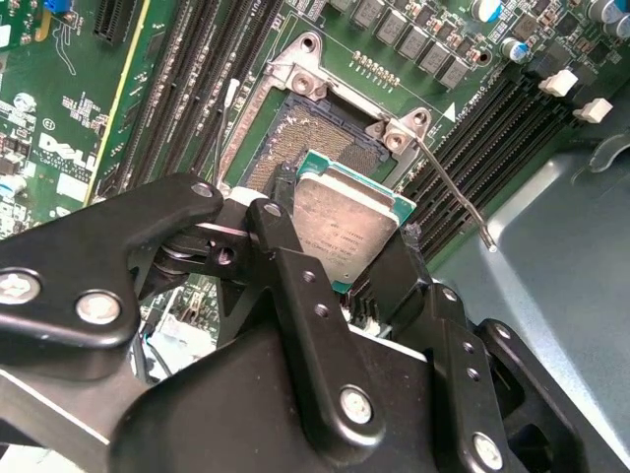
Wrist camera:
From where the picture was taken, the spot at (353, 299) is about 22.0cm away.
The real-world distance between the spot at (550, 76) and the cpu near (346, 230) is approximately 9.4cm.
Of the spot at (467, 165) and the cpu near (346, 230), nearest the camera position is the cpu near (346, 230).
